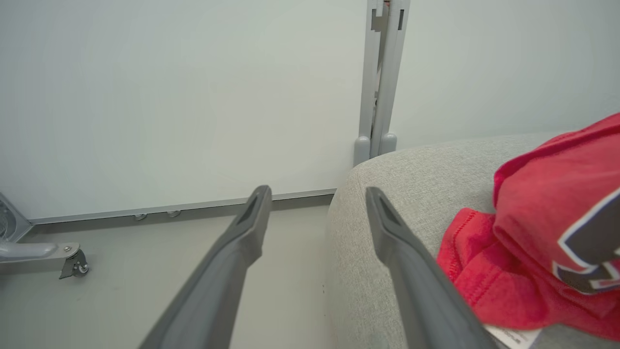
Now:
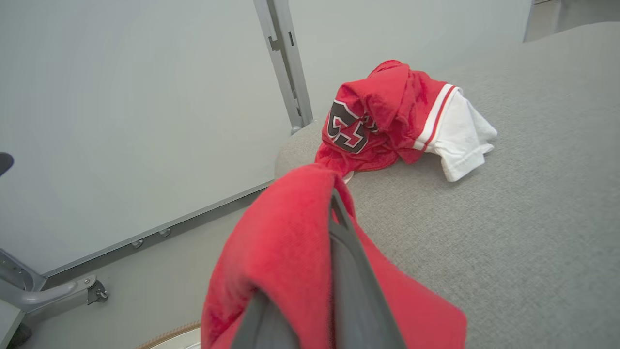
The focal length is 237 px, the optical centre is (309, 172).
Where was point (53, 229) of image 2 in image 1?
[48, 176]
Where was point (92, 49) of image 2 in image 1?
out of view
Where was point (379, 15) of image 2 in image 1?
[526, 21]
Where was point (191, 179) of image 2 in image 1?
[217, 164]
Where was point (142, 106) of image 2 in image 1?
[182, 60]
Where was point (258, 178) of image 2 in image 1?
[296, 185]
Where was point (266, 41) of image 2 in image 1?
[368, 14]
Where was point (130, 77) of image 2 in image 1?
[176, 16]
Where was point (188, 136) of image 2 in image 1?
[228, 113]
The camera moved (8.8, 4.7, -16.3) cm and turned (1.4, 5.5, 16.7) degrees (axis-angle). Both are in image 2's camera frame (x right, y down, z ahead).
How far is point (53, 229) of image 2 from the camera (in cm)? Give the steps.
Same point in image 1: (48, 176)
Lens distortion: too large to triangulate
Depth by eye ≈ 62.5 cm
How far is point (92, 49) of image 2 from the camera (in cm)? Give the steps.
Same point in image 1: out of view, so can't triangulate
Depth by eye ≈ 48.6 cm
